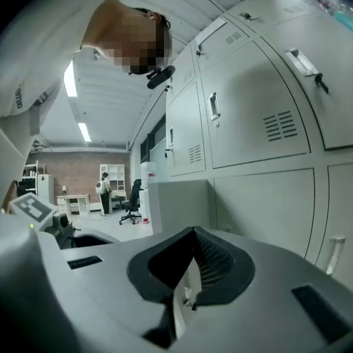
I want the one farther from the camera, the office chair at (131, 202) or pixel (225, 188). Format: JSON

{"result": "office chair at (131, 202)"}

Pixel (134, 225) — depth, in feet? Format: JSON

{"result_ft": 8.1}

Estimate how far from the lens pixel (143, 159) is. In feet, please. Format: JSON

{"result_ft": 12.6}

Can you estimate how far the office chair at (131, 202) is from pixel (110, 119), in feet? Format: JSON

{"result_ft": 7.9}

Depth of pixel (122, 112) from the viewer, in feet? Format: JSON

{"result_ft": 7.9}

nearer the camera? pixel (278, 99) or pixel (110, 119)
Format: JSON

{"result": "pixel (278, 99)"}

